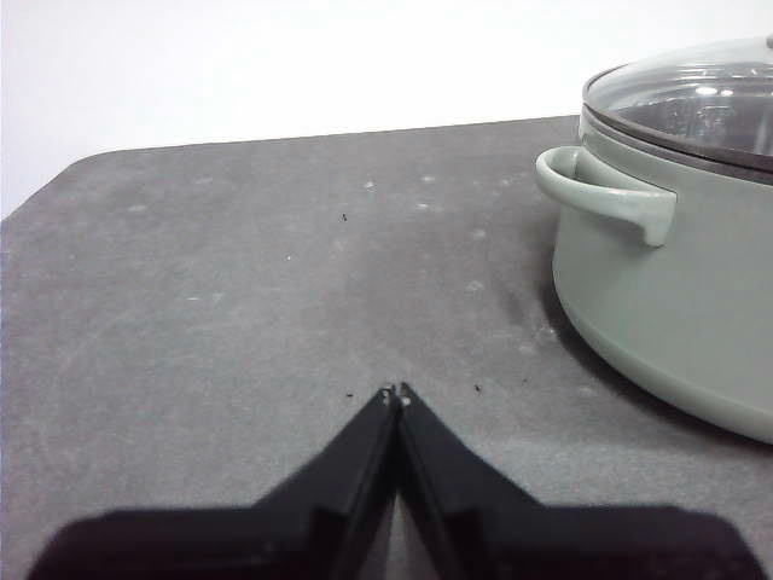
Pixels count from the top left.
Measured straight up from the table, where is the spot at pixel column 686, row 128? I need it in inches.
4.1 inches
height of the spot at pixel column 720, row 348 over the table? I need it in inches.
2.1 inches
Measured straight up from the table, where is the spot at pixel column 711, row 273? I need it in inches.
3.5 inches
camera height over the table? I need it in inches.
8.3 inches
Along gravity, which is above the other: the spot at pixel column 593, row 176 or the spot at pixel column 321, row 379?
the spot at pixel column 593, row 176
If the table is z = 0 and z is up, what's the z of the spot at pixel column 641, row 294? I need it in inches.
2.5 inches
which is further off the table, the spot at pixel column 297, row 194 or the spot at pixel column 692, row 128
the spot at pixel column 692, row 128
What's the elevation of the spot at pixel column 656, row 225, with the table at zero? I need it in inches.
4.1 inches
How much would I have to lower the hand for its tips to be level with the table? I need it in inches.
4.6 inches
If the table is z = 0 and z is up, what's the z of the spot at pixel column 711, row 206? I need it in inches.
4.5 inches
